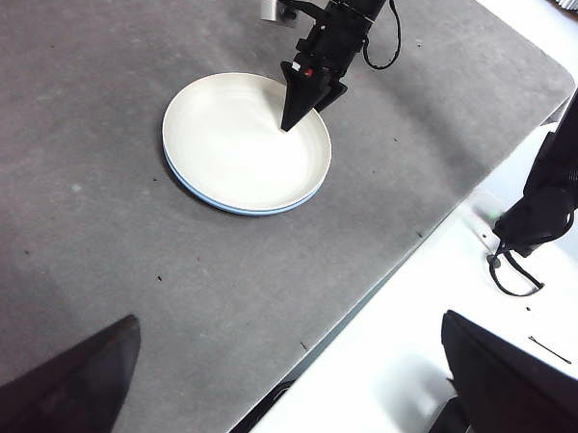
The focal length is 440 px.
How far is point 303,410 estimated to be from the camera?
1.337ft

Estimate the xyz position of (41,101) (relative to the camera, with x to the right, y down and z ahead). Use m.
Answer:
(-0.288, -0.134, 0.515)

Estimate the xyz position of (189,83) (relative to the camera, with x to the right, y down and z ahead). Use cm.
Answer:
(-13.5, -18.1, 59.7)

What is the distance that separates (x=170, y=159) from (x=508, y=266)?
43.8 centimetres

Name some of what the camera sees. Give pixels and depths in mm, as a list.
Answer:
- white plate [242, 143]: 549 mm

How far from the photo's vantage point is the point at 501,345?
9.8 cm

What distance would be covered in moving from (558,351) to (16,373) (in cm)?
56.0

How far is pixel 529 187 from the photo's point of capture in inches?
20.57

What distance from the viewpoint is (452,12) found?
2.937 feet

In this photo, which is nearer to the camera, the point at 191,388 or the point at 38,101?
the point at 191,388

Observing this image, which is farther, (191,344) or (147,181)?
(147,181)

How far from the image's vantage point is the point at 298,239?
508 mm

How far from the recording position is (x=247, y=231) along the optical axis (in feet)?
1.622

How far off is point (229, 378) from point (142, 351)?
83mm

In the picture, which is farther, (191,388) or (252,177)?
(252,177)

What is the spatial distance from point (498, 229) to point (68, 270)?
1.692 feet

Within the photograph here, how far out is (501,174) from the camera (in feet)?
2.196

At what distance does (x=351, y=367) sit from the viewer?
17.39 inches
